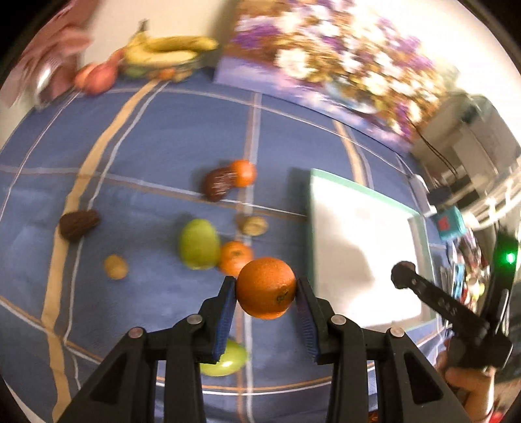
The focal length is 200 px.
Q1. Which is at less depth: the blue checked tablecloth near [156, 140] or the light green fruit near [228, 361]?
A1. the light green fruit

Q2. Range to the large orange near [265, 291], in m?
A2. 0.099 m

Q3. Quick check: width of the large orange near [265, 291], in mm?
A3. 33 mm

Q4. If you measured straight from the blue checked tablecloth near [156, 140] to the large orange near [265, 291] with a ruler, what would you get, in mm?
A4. 255 mm

